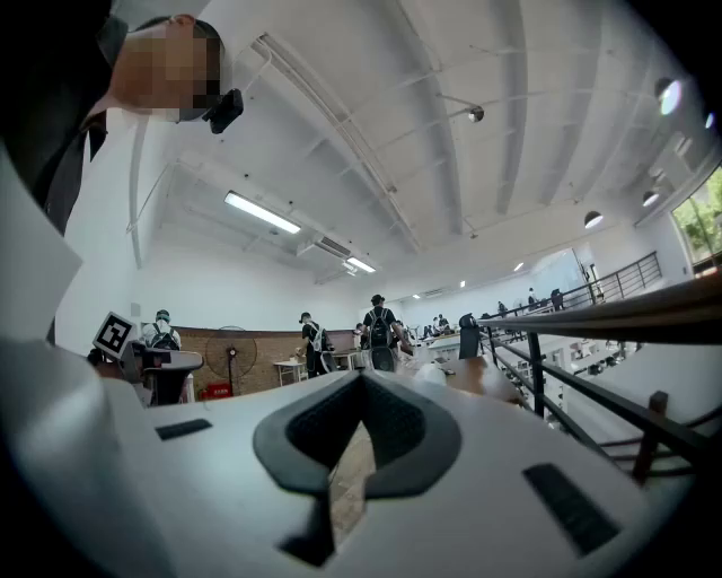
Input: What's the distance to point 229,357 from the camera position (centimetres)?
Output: ~211.5 centimetres
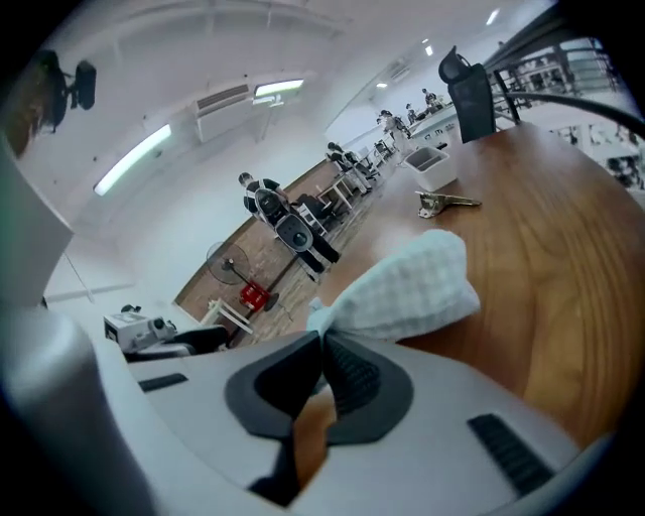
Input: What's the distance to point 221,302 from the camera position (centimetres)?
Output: ~223.8 centimetres
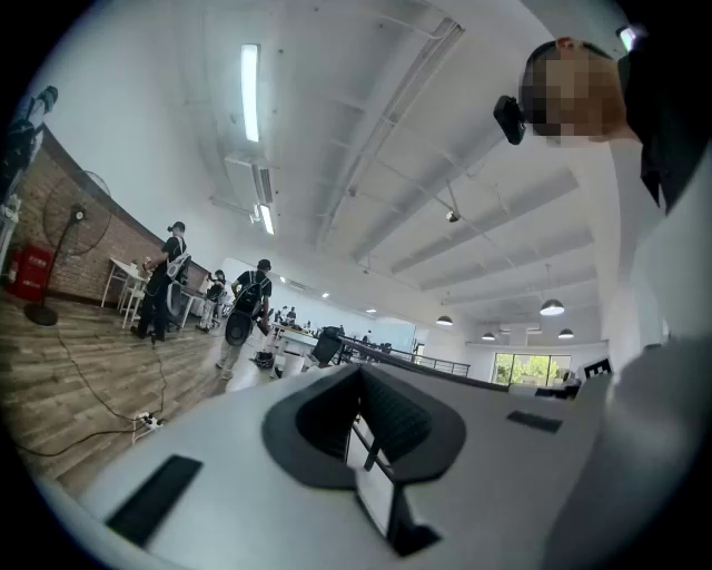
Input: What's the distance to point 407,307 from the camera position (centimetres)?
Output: ~594.1 centimetres
